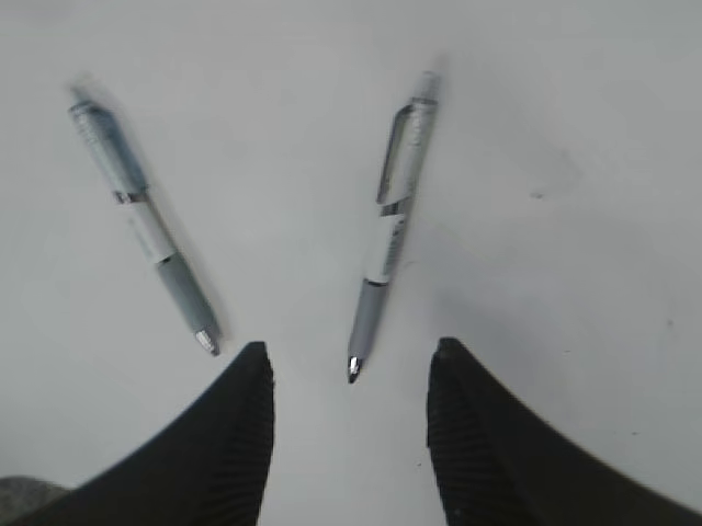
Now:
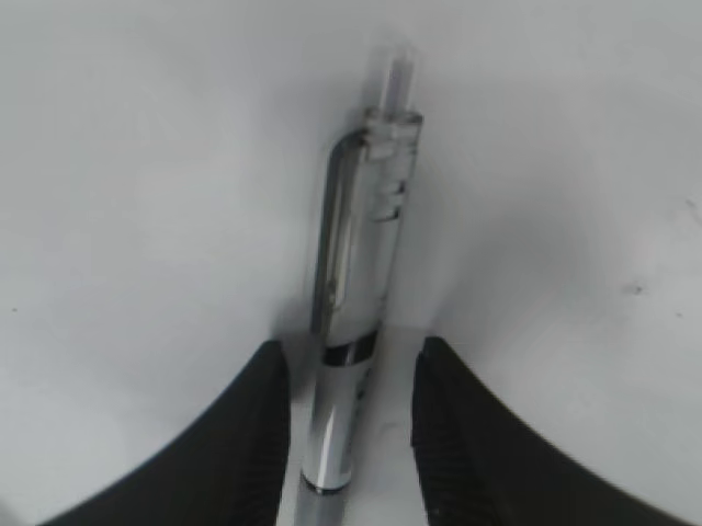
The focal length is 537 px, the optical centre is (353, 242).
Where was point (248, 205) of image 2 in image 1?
[355, 138]
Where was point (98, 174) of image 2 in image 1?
[294, 119]
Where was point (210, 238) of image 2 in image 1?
[336, 152]
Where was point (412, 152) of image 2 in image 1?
[429, 117]
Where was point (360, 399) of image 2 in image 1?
[395, 235]
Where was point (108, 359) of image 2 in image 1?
[283, 209]
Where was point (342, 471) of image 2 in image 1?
[384, 274]
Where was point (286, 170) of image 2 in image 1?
[374, 123]
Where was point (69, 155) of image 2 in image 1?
[285, 110]
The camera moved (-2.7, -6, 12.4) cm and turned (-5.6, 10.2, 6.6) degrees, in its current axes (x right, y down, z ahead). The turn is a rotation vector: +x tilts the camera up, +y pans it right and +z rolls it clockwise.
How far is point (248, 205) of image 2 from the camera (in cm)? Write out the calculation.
In image 1: (355, 138)
Lens distortion: small
With the camera's turn undone = (355, 138) rotated by (5.6, -10.2, -6.6) degrees = (242, 86)
Parallax in y = 86 - 205 = -119 px
Pixels from centre = 86 - 242 = -156 px
Depth = (focal length * move down - pixels from centre * move ahead) / parallax = (537 * (-6) - (-156) * 12.4) / (-119) = (-3222 - (-1934.4)) / (-119) = -1287.6 / (-119) = 10.8 cm
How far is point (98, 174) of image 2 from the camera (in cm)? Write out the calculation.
In image 1: (294, 119)
Lens distortion: small
With the camera's turn undone = (294, 119) rotated by (5.6, -10.2, -6.6) degrees = (173, 70)
Parallax in y = 70 - 174 = -104 px
Pixels from centre = 70 - 242 = -172 px
Depth = (focal length * move down - pixels from centre * move ahead) / parallax = (537 * (-6) - (-172) * 12.4) / (-104) = (-3222 - (-2132.8)) / (-104) = -1089.2 / (-104) = 10.5 cm
